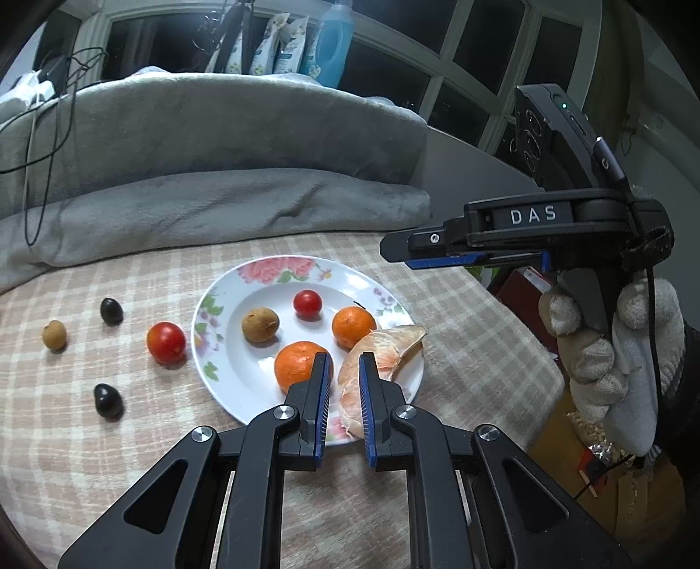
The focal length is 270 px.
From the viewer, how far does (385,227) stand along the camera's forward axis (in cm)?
41.5

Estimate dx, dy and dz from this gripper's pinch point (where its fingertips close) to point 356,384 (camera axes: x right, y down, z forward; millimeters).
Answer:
(7, 21, 25)

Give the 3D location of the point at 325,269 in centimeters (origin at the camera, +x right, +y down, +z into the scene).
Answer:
(-1.9, -2.1, 26.1)

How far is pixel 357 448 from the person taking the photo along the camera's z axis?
0.533 feet

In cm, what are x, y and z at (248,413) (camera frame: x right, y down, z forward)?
(-5.6, 7.0, 13.6)

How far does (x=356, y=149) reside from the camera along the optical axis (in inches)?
14.26

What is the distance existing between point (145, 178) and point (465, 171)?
587 mm

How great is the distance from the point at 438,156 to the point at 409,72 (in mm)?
1014

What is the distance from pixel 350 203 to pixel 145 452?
0.366m

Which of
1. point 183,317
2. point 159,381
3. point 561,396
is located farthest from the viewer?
point 561,396

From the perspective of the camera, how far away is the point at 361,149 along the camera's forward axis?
0.366m

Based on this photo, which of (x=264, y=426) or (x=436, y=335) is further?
(x=436, y=335)

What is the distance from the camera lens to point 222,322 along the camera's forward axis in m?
0.188

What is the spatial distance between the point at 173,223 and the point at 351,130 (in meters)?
0.266

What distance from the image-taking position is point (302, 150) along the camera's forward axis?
1.069ft

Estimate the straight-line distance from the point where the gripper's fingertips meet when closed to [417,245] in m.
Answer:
0.074

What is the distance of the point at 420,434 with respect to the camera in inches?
2.71

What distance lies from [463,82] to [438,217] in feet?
4.105

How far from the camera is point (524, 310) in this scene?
2.143ft

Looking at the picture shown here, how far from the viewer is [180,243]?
26.3 cm

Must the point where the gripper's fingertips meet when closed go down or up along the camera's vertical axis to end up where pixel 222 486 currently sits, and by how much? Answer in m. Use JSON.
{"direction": "down", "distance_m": 0.024}

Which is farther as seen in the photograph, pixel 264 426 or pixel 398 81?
pixel 398 81

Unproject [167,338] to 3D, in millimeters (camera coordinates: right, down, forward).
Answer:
(-126, 34, 159)

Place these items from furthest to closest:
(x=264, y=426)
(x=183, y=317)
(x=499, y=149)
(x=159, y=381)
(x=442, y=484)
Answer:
(x=499, y=149), (x=183, y=317), (x=159, y=381), (x=264, y=426), (x=442, y=484)

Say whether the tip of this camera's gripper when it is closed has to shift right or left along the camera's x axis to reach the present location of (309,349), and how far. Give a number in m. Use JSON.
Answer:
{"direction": "left", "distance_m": 0.023}

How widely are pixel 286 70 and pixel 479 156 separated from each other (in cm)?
51.5

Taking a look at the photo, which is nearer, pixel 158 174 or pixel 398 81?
pixel 158 174
